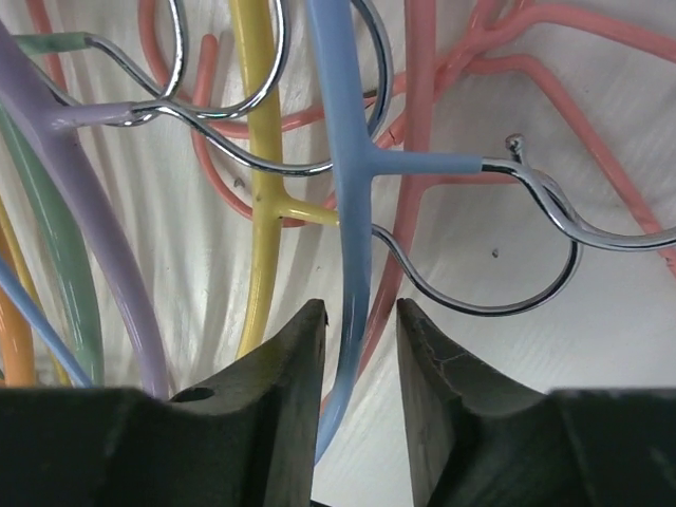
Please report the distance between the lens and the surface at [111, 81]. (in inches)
5.9 in
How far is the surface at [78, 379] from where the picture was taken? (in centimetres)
21.5 cm
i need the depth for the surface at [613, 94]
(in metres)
0.118 m
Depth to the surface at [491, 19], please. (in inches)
4.5 in
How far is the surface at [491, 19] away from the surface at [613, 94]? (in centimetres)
3.9 cm
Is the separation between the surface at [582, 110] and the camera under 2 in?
No
